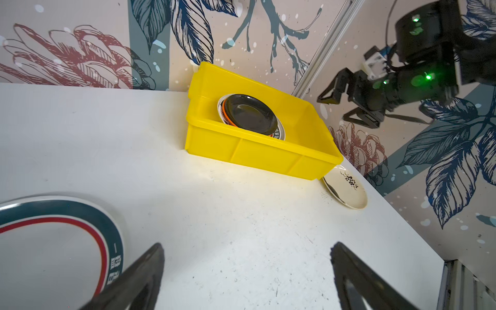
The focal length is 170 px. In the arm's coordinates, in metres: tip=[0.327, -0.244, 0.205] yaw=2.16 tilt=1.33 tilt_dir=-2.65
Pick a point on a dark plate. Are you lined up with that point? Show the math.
Dark plate: pixel (249, 112)
Where the gripper would land if lowered vertically: below the image
Gap right in the image: about 0.065 m
Gap up in the image: about 0.390 m
Image right, in the arm's axes = (cos(yaw), sin(yaw)) = (cos(2.16), sin(2.16)) = (-0.556, 0.831)
Image up, in the arm's axes = (-sin(yaw), cos(yaw)) = (-0.831, -0.556)
Move = gap right * image right + gap up * image up = 0.065 * (-0.556, 0.831) + 0.390 * (-0.831, -0.556) = (-0.360, -0.163) m
Goal = tip + move = (0.327, -0.244) + (-0.360, -0.163) = (-0.033, -0.407) m
Length of the move = sqrt((-0.360)^2 + (-0.163)^2) = 0.395 m
Lined up (within 0.02 m)? 0.395 >= 0.02, so no
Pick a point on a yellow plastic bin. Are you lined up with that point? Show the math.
Yellow plastic bin: pixel (257, 152)
Where the gripper would land if lowered vertically: below the image
Gap right in the image: about 0.080 m
Gap up in the image: about 0.241 m
Image right, in the arm's axes = (cos(yaw), sin(yaw)) = (cos(2.16), sin(2.16)) = (-0.556, 0.831)
Image up, in the arm's axes = (-sin(yaw), cos(yaw)) = (-0.831, -0.556)
Move = gap right * image right + gap up * image up = 0.080 * (-0.556, 0.831) + 0.241 * (-0.831, -0.556) = (-0.245, -0.068) m
Goal = tip + move = (0.327, -0.244) + (-0.245, -0.068) = (0.082, -0.312) m
Length of the move = sqrt((-0.245)^2 + (-0.068)^2) = 0.254 m
Lined up (within 0.02 m)? 0.254 >= 0.02, so no
